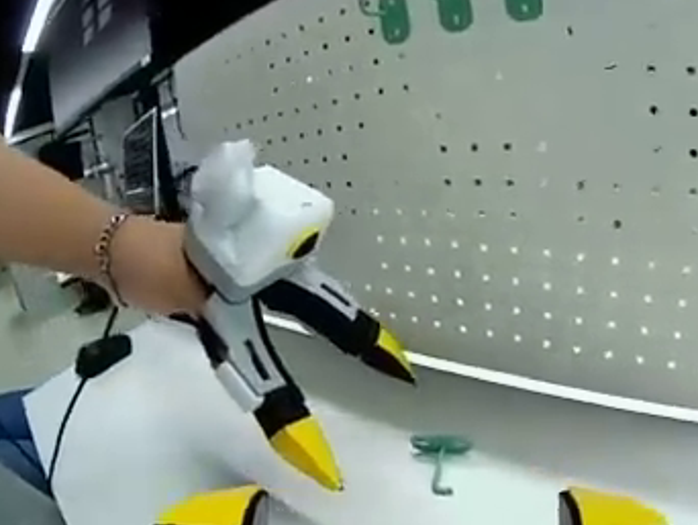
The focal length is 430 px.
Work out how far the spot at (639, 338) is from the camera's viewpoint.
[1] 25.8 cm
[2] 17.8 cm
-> 1
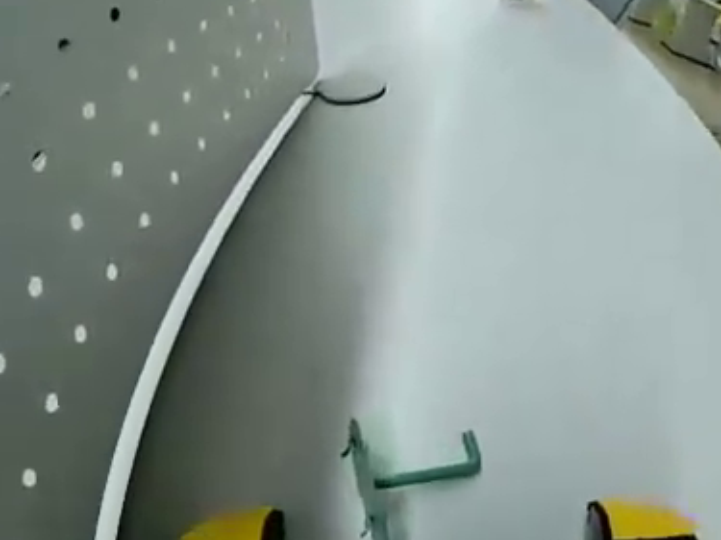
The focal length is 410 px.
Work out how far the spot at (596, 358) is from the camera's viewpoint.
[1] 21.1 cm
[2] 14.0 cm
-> 2
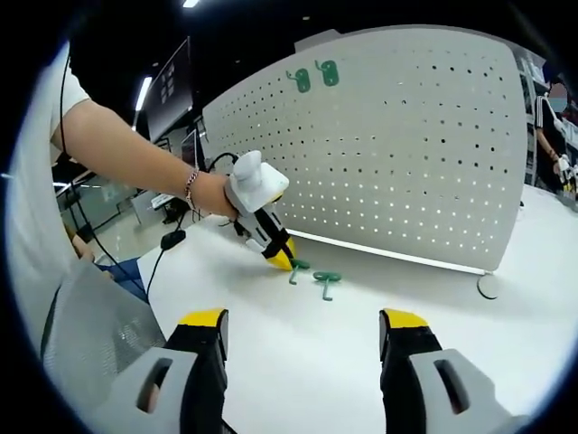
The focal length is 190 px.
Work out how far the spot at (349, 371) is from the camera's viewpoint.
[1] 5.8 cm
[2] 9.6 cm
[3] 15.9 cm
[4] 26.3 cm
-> 3
